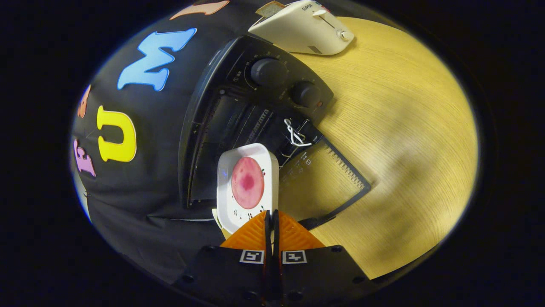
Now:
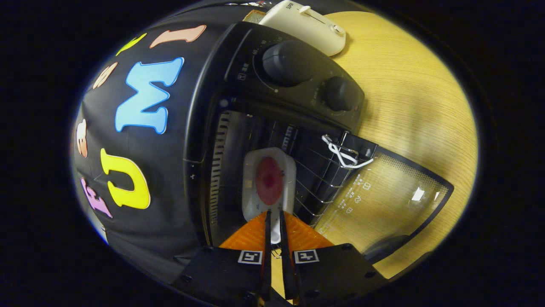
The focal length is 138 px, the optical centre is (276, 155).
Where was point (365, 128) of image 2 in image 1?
[325, 121]
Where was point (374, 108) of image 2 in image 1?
[338, 108]
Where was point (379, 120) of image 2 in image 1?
[338, 117]
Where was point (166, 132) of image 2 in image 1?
[164, 90]
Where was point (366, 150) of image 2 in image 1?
[314, 137]
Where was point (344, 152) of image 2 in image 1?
[296, 133]
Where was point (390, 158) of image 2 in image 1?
[332, 147]
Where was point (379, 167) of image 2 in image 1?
[322, 151]
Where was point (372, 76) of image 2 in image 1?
[353, 82]
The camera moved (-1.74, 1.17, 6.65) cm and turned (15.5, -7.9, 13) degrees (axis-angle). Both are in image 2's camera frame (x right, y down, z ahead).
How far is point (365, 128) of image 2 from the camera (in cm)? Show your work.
Same point in image 1: (325, 121)
Lens distortion: too large to triangulate
Estimated depth ≈ 15.2 cm
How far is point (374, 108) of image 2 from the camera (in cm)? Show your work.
Same point in image 1: (338, 108)
Lens distortion: too large to triangulate
Estimated depth ≈ 14.2 cm
